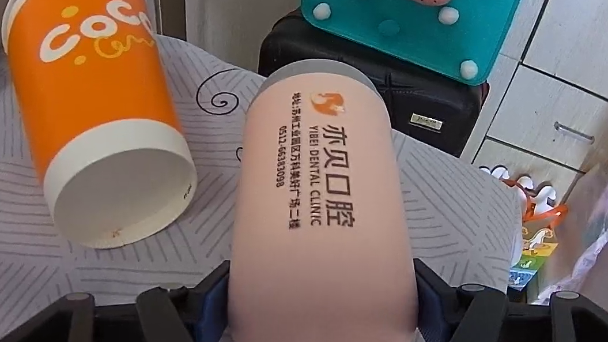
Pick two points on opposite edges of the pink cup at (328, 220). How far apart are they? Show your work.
Real size ≈ 4.9 cm
Edge pixels: (234, 220), (406, 220)
Size in pixels = 406 - 234 = 172 px
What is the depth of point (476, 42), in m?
0.534
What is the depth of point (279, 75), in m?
0.154
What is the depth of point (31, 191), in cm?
17.3
